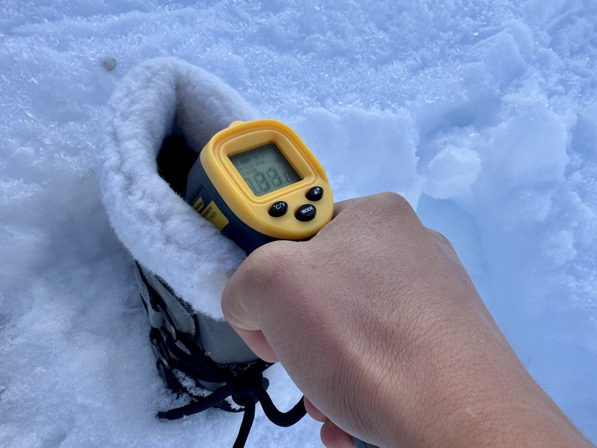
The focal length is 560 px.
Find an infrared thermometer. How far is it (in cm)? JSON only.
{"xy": [259, 185], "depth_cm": 22.1}
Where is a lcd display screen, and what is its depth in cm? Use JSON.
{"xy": [265, 169], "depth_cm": 22.9}
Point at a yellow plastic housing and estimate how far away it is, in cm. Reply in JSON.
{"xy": [262, 202], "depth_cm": 21.2}
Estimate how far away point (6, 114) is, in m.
0.295
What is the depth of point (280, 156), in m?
0.236
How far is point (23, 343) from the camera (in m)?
0.264
